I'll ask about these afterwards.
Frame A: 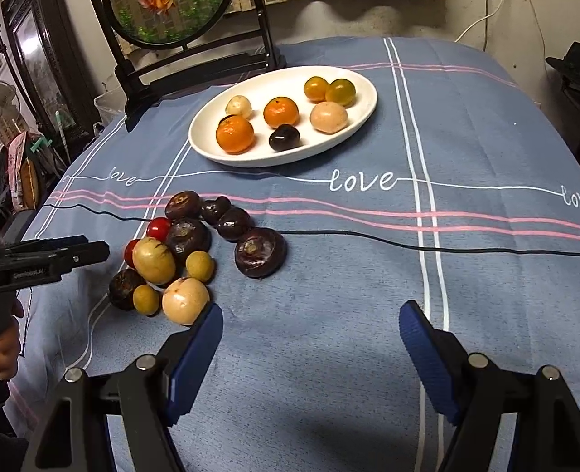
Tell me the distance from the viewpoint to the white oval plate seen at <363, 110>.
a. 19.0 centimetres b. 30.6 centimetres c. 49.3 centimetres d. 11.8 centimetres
b. 30.6 centimetres
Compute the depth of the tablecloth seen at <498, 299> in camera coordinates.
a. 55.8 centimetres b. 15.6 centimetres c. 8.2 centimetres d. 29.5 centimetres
b. 15.6 centimetres
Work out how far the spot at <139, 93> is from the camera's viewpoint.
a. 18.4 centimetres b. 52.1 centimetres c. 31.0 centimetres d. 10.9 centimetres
b. 52.1 centimetres
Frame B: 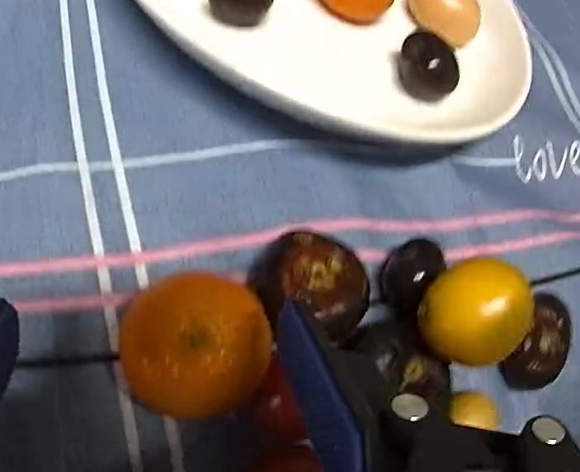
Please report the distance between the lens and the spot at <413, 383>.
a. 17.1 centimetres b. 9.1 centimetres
a. 17.1 centimetres
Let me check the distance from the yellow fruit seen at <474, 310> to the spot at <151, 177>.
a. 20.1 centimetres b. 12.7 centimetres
b. 12.7 centimetres
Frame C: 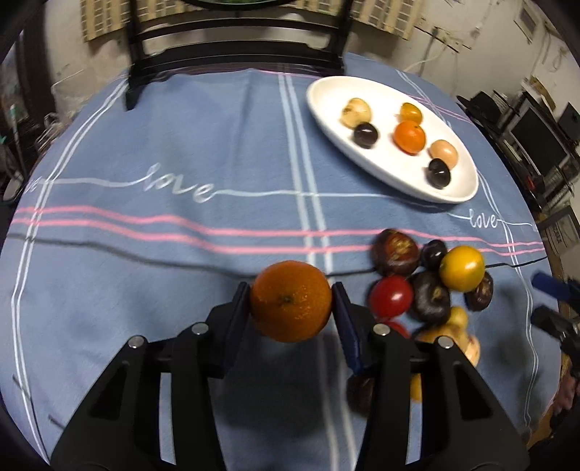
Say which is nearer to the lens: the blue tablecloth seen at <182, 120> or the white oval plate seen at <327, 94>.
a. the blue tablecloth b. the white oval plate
a. the blue tablecloth
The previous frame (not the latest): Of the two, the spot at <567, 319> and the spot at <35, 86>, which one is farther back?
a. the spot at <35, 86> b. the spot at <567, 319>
b. the spot at <567, 319>
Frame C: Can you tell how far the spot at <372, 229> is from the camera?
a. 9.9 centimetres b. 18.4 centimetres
b. 18.4 centimetres
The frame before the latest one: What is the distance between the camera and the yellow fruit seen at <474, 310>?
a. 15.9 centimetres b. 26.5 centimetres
a. 15.9 centimetres
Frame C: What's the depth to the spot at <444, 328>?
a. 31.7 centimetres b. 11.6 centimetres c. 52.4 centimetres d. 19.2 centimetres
b. 11.6 centimetres
